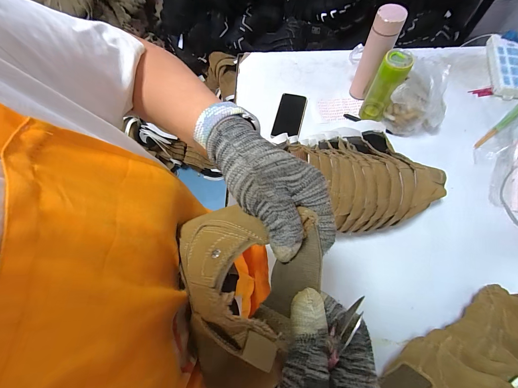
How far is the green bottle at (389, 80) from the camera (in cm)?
64.2
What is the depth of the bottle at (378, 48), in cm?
65.0
